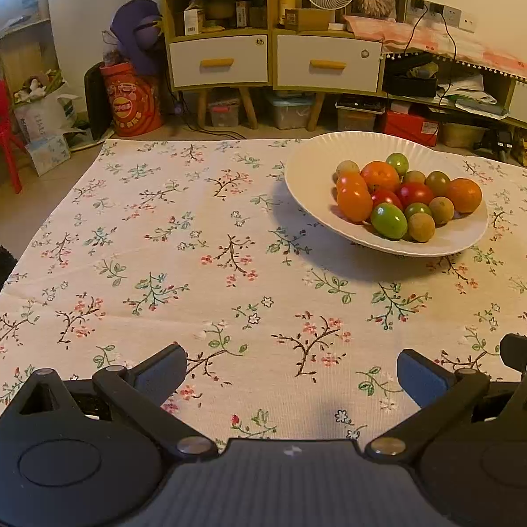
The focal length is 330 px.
If arms enter from the left and right edges of the photo and the nearer arm always does the grasp, should the right arm take the green tomato at (x=388, y=219)? Answer: yes
Would cropping away the left half of this picture keep the orange tomato at (x=464, y=194) in view? Answer: yes
Which direction, left or right in the image, do you nudge the brownish tomato at (x=381, y=195) to move it farther from the orange tomato at (x=464, y=194)? Answer: left
If the image were rotated a full 360 degrees, which side would the brownish tomato at (x=381, y=195) be on, right or left? Answer: right
With columns numbered from the left edge, is the column shift that would bring the green tomato at (x=388, y=219) to the centre negative or positive? Answer: negative
